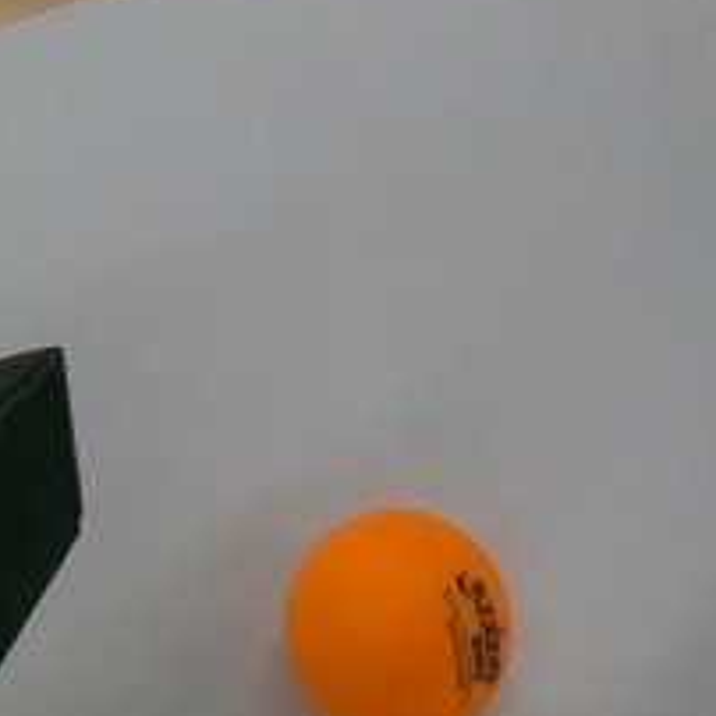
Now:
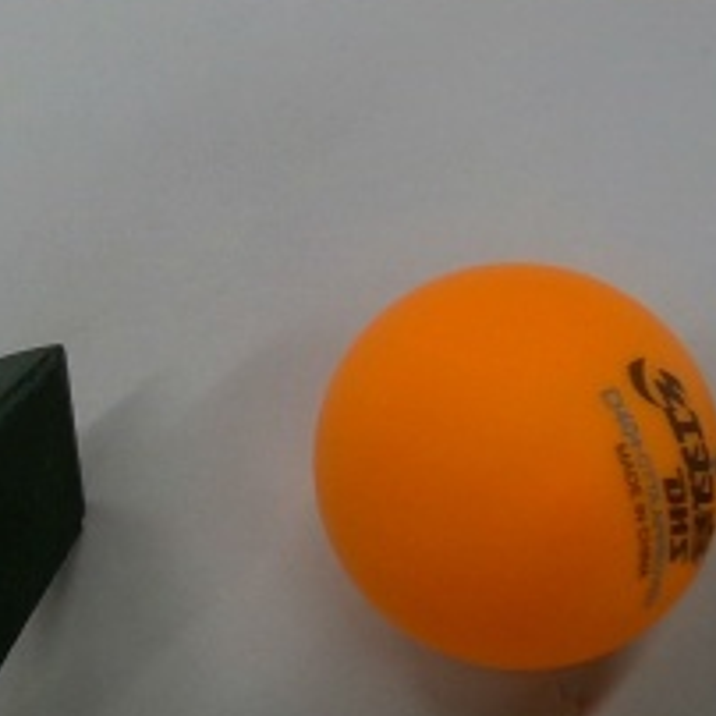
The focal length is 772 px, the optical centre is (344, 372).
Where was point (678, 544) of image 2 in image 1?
[479, 673]
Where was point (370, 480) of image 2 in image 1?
[318, 629]
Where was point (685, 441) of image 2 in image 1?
[484, 618]
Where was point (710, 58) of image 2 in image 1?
[544, 357]
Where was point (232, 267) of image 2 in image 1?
[226, 478]
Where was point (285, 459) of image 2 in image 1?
[255, 612]
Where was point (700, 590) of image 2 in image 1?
[510, 711]
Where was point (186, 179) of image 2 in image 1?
[198, 413]
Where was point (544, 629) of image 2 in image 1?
out of view
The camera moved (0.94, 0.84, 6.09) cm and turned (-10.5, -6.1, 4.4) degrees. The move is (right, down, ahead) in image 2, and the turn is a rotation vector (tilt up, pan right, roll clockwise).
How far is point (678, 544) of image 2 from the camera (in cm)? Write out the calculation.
Same point in image 1: (479, 673)
Lens distortion: small
Corrected for the turn = (479, 673) rotated by (10.5, 6.1, -4.4) degrees = (574, 511)
Parallax in x = 574 - 678 = -104 px
Pixels from centre = 574 - 344 = 230 px
Depth = (focal length * move right - pixels from centre * move ahead) / parallax = (772 * 0.94 - 230 * 6.09) / (-104) = (725.68 - 1400.7) / (-104) = -675.02 / (-104) = 6.5 cm
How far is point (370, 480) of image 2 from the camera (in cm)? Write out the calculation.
Same point in image 1: (318, 629)
Lens distortion: small
Corrected for the turn = (318, 629) rotated by (10.5, 6.1, -4.4) degrees = (414, 478)
Parallax in x = 414 - 370 = 44 px
Pixels from centre = 414 - 344 = 70 px
Depth = (focal length * move right - pixels from centre * move ahead) / parallax = (772 * 0.94 - 70 * 6.09) / 44 = (725.68 - 426.3) / 44 = 299.38 / 44 = 6.8 cm
